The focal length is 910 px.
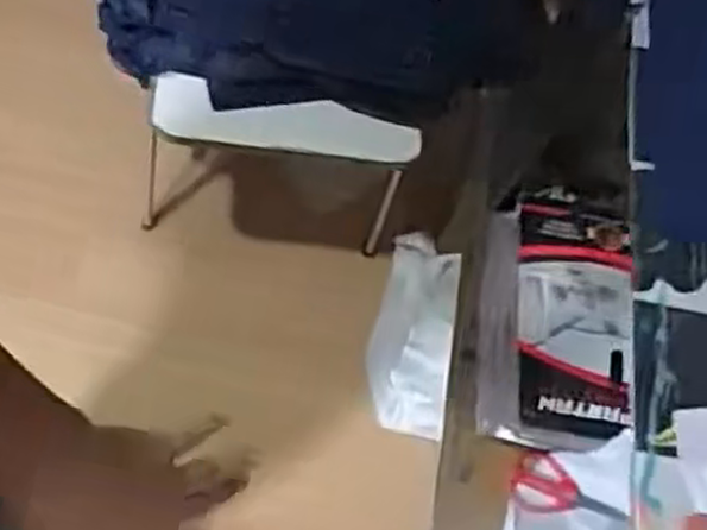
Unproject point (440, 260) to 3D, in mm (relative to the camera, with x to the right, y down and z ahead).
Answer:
(152, -9, 1674)

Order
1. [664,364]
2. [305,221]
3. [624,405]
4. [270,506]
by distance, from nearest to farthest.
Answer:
[664,364] < [624,405] < [270,506] < [305,221]

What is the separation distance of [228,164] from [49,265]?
383 millimetres

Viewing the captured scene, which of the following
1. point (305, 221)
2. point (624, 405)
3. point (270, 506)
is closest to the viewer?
point (624, 405)

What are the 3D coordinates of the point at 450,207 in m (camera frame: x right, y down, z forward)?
(0.169, -0.103, 1.648)

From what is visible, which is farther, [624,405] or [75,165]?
[75,165]

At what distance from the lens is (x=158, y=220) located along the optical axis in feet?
5.501

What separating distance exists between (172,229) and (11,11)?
0.628m

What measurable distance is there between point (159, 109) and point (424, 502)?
77.4cm

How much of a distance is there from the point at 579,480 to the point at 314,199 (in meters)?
0.714

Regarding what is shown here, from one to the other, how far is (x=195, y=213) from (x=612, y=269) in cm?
77.4

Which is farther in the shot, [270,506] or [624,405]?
[270,506]

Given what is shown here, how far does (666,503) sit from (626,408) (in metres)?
0.443

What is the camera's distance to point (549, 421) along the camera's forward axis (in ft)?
3.894

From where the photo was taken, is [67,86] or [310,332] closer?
[310,332]

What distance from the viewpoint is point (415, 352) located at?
1.630 meters

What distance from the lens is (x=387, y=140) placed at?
1300mm

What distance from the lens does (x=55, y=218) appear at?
1605 mm

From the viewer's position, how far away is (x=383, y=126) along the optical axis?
1307 millimetres

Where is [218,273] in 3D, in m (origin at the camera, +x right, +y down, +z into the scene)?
(-0.254, 0.016, 1.685)

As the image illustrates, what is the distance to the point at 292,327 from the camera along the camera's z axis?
66.16 inches

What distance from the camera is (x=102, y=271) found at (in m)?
1.611

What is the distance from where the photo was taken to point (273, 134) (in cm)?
127.4
